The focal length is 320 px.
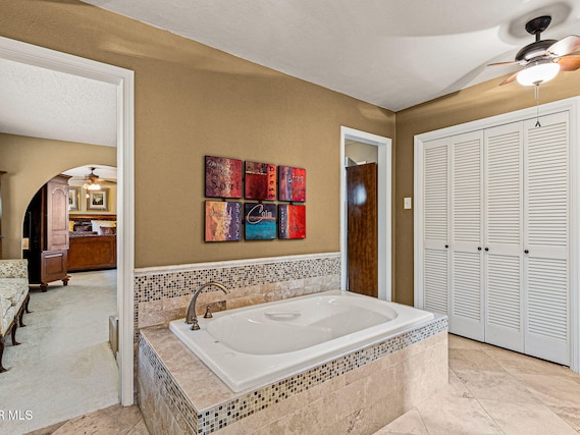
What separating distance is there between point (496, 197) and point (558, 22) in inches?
53.8

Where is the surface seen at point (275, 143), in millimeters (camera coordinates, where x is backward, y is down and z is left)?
(-2771, -651, 126)

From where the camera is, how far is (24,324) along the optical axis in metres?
3.60

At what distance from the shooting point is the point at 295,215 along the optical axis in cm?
289

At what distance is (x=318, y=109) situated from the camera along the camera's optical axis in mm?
3063

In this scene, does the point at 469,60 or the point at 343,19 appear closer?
the point at 343,19

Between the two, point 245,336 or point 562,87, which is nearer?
point 245,336

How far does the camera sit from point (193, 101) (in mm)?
2315

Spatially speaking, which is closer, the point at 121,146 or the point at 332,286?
the point at 121,146

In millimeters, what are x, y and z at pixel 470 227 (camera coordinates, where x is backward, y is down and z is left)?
(-3101, 99, -1756)

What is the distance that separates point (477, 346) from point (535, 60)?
2377 mm

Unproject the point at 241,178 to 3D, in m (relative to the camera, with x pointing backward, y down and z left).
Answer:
(-2.54, -0.31, 0.39)

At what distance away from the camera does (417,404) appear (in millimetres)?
2007

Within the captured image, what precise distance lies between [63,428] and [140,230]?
120 cm

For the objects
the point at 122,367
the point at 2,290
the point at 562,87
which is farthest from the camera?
the point at 2,290

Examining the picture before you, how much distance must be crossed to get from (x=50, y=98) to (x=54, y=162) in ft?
6.52

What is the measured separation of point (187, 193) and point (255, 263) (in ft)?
2.56

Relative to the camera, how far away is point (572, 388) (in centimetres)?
222

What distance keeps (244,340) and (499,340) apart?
2.36m

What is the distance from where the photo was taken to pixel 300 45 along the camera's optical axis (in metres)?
2.37

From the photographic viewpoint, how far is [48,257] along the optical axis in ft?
18.0

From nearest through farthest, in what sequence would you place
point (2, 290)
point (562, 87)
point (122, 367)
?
point (122, 367) < point (562, 87) < point (2, 290)

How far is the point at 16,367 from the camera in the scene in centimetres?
258
